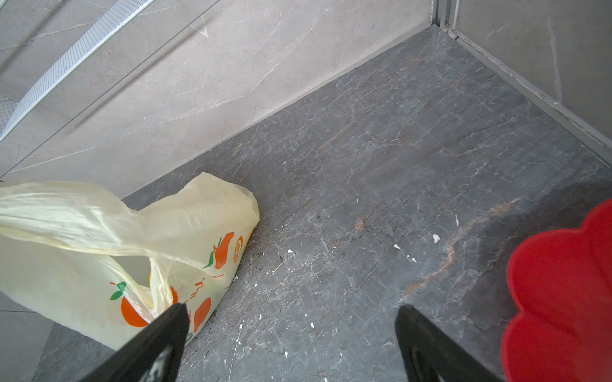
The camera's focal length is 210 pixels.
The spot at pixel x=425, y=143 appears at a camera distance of 33.5 centimetres.
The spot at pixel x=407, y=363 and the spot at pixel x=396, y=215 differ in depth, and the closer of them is the spot at pixel x=407, y=363.
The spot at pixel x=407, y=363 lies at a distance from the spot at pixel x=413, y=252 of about 22.3 centimetres.
